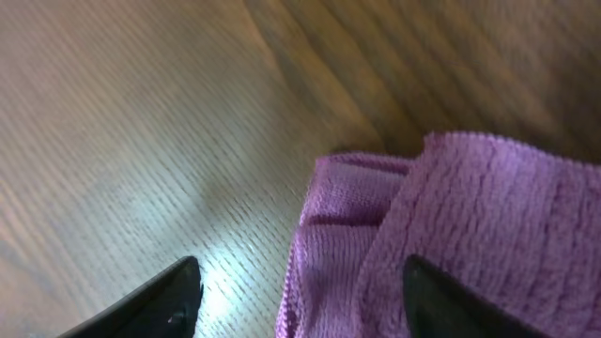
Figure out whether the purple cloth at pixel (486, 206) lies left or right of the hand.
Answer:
right
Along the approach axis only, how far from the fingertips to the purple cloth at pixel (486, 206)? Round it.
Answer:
2 cm
